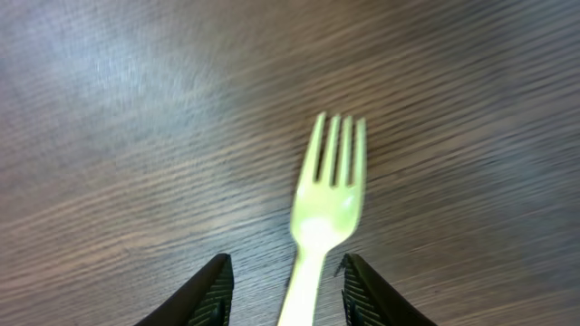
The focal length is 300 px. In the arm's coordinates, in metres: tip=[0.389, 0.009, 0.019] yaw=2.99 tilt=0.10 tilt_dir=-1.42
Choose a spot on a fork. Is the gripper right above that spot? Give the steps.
Fork: pixel (327, 207)
Spot straight below the gripper: (290, 223)
Gap right in the image ≈ 0.015 m
Gap up in the image ≈ 0.008 m
Image right, in the arm's axes = (cos(yaw), sin(yaw)) = (cos(2.99), sin(2.99)) = (-0.989, 0.151)
Image up, in the arm's axes = (-sin(yaw), cos(yaw)) = (-0.151, -0.989)
Move = gap right × image right + gap up × image up = 0.015 × (-0.989, 0.151) + 0.008 × (-0.151, -0.989) = (-0.016, -0.006) m
New position = tip + move = (0.389, 0.009) + (-0.016, -0.006) = (0.373, 0.003) m
Distance to move = √((-0.016)² + (-0.006)²) = 0.017 m
Lined up (within 0.02 m)? 0.017 < 0.02, so yes
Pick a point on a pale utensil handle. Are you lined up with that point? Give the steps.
Pale utensil handle: pixel (309, 280)
Spot straight below the gripper: (290, 223)
Gap right in the image ≈ 0.009 m
Gap up in the image ≈ -0.031 m
Image right, in the arm's axes = (cos(yaw), sin(yaw)) = (cos(2.99), sin(2.99)) = (-0.989, 0.151)
Image up, in the arm's axes = (-sin(yaw), cos(yaw)) = (-0.151, -0.989)
Move = gap right × image right + gap up × image up = 0.009 × (-0.989, 0.151) + (-0.031) × (-0.151, -0.989) = (-0.004, 0.032) m
New position = tip + move = (0.389, 0.009) + (-0.004, 0.032) = (0.385, 0.041) m
Distance to move = √((-0.004)² + 0.032²) = 0.032 m
Lined up (within 0.02 m)? 0.032 ≥ 0.02, so no
